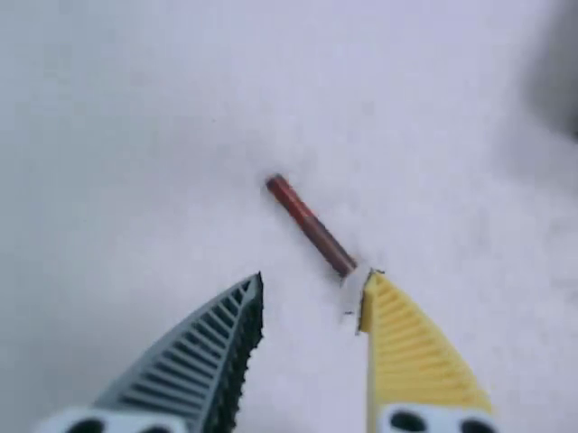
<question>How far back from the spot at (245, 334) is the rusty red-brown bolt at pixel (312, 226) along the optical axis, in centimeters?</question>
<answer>8.7 cm.</answer>
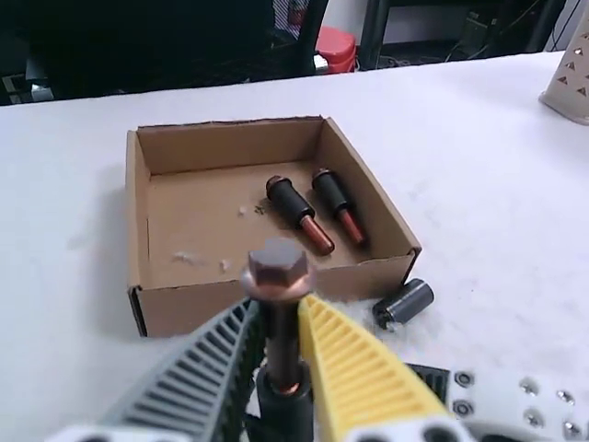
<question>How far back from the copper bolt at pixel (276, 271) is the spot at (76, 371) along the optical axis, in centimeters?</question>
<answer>10.6 cm.</answer>
